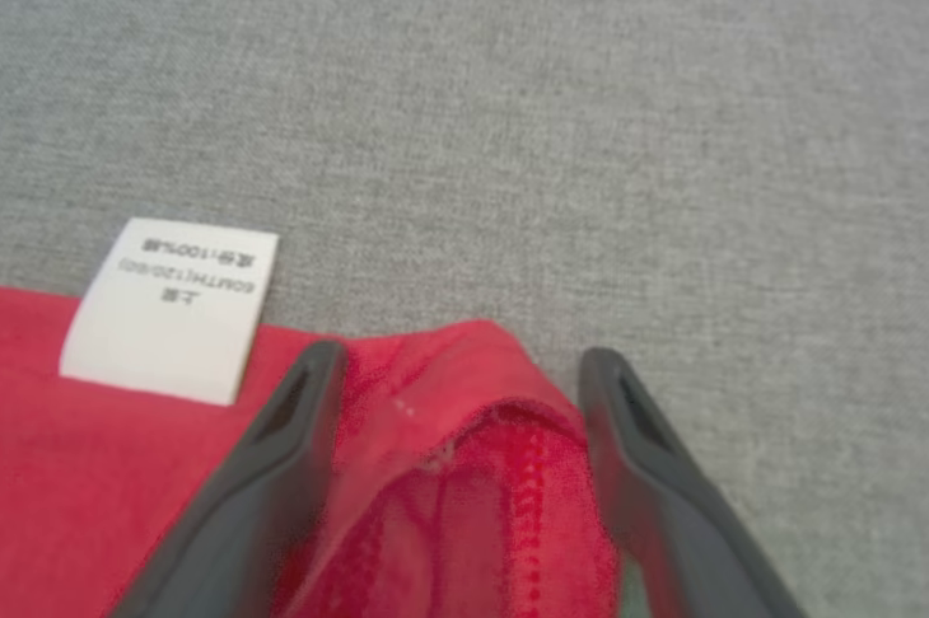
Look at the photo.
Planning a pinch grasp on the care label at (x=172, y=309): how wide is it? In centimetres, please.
Best guess: 2.9 cm.
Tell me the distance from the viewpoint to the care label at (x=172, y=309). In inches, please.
That's 3.9 in.
